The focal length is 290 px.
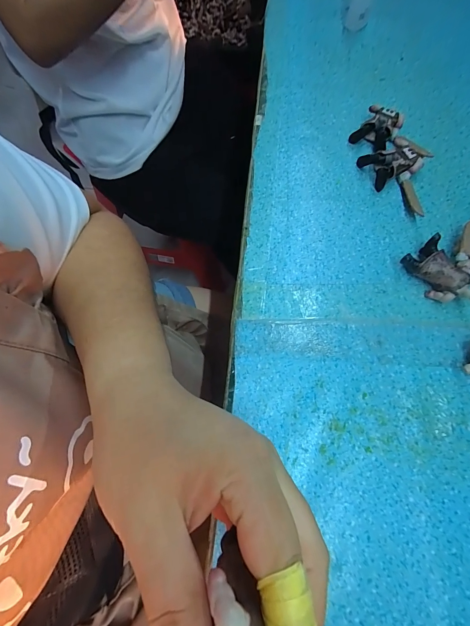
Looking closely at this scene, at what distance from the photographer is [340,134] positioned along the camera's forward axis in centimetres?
30.6

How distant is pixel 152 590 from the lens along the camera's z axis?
0.326 ft

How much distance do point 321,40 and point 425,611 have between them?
21.77 inches

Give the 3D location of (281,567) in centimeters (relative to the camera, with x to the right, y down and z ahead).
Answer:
(1.5, 8.0, 9.3)

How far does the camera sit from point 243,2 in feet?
2.302

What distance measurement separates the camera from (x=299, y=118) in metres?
0.319

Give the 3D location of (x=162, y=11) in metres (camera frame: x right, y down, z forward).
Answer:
(-0.126, -0.524, 0.508)

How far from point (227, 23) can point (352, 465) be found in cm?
102.2

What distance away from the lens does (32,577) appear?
0.584ft

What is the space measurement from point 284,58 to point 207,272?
56.6cm

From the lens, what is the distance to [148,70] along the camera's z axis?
0.496 metres

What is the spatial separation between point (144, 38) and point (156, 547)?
0.669 metres

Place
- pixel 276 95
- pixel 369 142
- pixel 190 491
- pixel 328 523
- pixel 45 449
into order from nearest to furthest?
1. pixel 190 491
2. pixel 45 449
3. pixel 328 523
4. pixel 369 142
5. pixel 276 95

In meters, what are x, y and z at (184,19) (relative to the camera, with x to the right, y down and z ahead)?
(-0.131, -0.768, 0.764)

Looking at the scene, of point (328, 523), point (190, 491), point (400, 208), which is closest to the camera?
point (190, 491)

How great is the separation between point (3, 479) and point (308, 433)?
0.572 feet

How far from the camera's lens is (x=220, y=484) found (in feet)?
0.351

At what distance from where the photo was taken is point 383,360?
223mm

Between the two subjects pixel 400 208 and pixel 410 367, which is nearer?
pixel 410 367

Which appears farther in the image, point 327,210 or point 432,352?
point 327,210

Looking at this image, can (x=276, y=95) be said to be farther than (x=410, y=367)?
Yes

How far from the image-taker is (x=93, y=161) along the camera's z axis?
533mm

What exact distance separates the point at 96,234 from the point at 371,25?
43.2 cm
